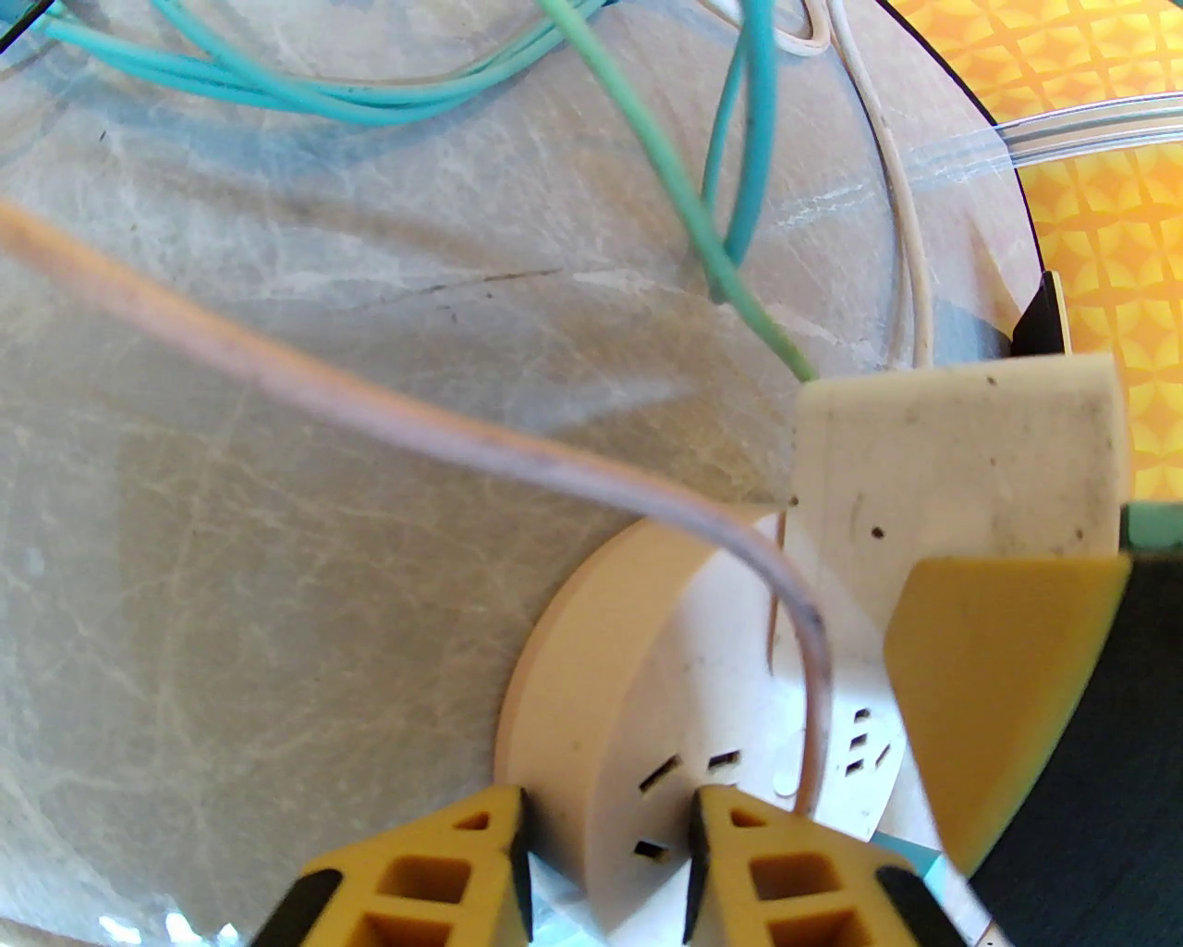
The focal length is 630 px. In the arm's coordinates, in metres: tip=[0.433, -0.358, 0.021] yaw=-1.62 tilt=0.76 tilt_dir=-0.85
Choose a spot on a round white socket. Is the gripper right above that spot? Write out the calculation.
Round white socket: at (573, 664)
Where the gripper would land: (559, 780)
Gap right in the picture ~ 0.003 m
Gap up in the picture ~ 0.019 m
Picture right, in the arm's axes = (cos(yaw), sin(yaw)) = (cos(-1.62), sin(-1.62)) = (-0.049, -0.999)
Picture up, in the arm's axes = (-sin(yaw), cos(yaw)) = (0.999, -0.049)
Move = gap right * picture right + gap up * picture up = 0.003 * (-0.049, -0.999) + 0.019 * (0.999, -0.049) = (0.019, -0.004) m
Goal = tip + move = (0.433, -0.358) + (0.019, -0.004) = (0.452, -0.362) m
Length of the move = sqrt(0.019**2 + (-0.004)**2) = 0.019 m
Lined up (within 0.02 m)? 0.019 < 0.02, so yes
